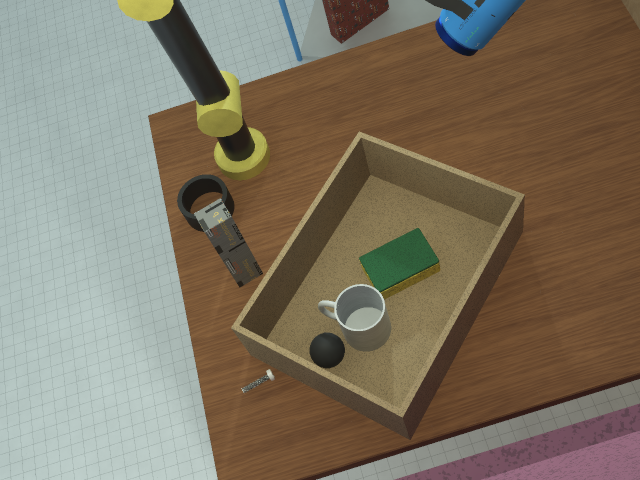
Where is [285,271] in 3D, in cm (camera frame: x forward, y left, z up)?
(136.2, 5.6, -5.1)

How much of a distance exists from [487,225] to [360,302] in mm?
257

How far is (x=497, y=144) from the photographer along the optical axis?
1501mm

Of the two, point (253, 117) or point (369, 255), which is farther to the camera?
point (253, 117)

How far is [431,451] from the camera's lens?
2.022 m

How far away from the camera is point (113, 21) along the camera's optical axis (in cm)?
292.4

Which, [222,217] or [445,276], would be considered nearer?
[222,217]

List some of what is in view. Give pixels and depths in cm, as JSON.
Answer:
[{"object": "ball", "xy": [327, 350], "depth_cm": 131.3}]

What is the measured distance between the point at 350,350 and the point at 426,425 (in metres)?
0.173

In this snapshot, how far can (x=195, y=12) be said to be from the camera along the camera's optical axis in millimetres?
2871

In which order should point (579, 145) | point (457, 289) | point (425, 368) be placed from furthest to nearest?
point (579, 145) > point (457, 289) > point (425, 368)

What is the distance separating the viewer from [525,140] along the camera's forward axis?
58.84 inches

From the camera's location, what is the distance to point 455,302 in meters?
1.370

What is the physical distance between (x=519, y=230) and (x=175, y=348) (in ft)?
3.912

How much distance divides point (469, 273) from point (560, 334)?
175 mm

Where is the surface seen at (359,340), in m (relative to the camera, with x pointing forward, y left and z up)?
(1.318, -0.062, -0.157)

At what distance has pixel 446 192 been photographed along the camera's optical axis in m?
1.418

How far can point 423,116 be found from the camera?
156.0cm
